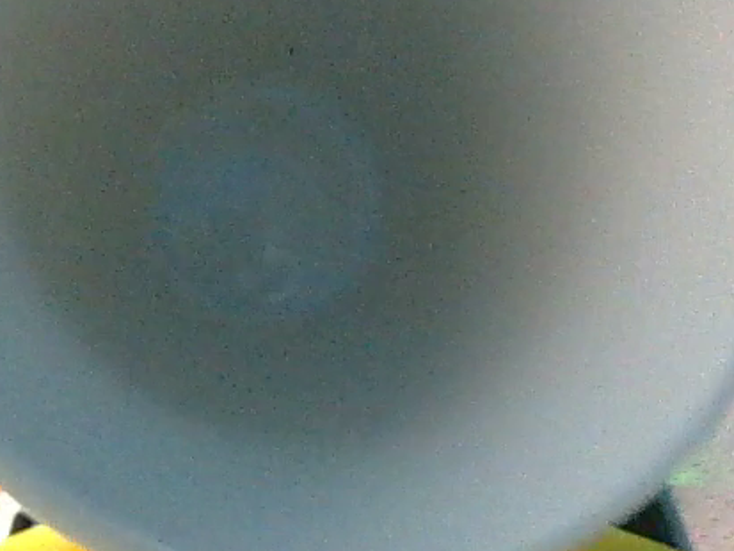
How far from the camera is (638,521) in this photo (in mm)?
459

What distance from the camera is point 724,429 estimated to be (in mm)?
433

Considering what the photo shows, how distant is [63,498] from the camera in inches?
1.95

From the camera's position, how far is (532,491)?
56 millimetres

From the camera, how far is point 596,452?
5.7 centimetres
